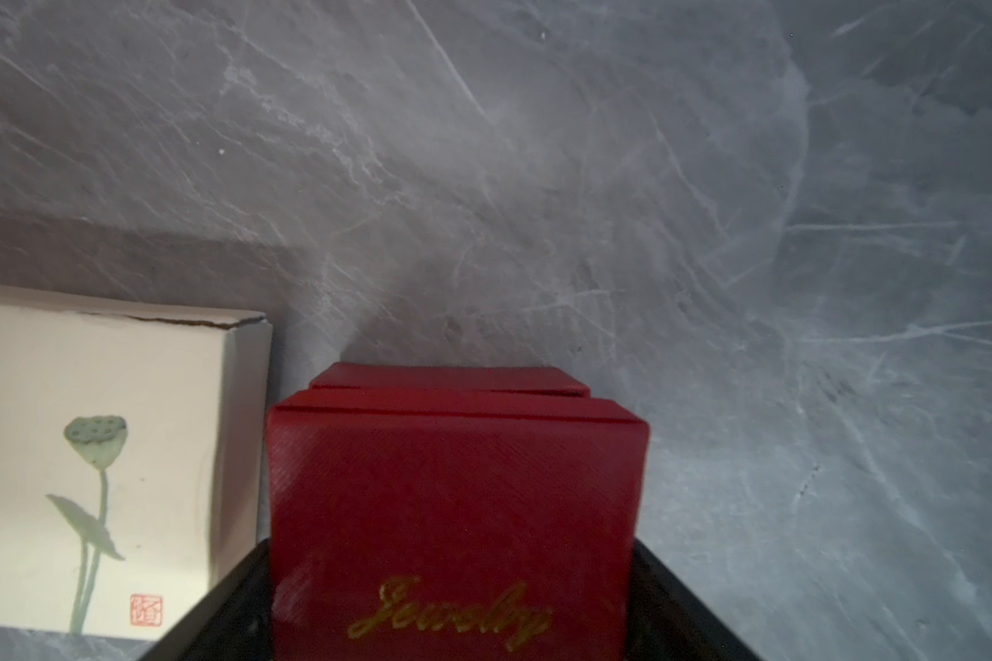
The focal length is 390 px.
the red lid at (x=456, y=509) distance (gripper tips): 2cm
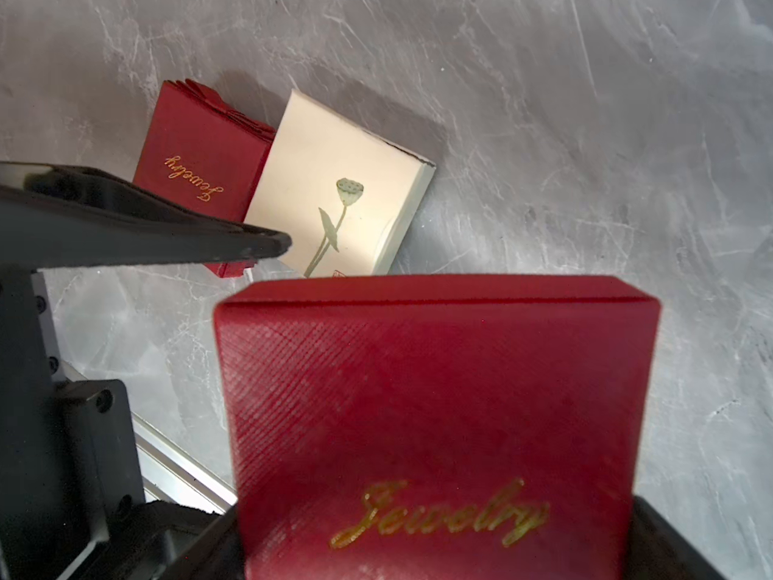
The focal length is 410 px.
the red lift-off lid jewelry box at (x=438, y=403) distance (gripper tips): 4cm
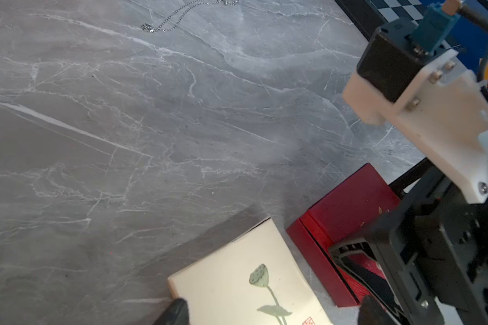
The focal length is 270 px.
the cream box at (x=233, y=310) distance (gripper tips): 10cm
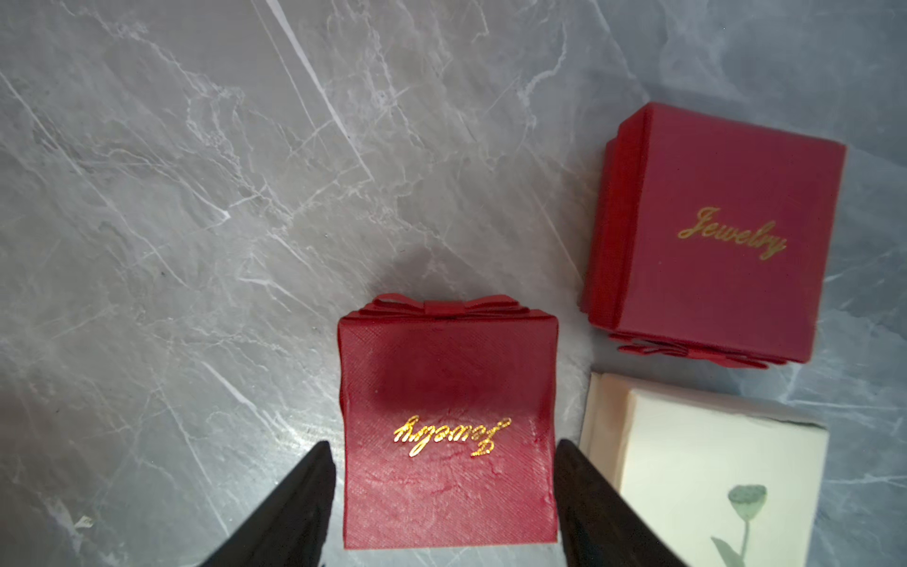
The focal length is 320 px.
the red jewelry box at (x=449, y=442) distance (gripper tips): 3cm
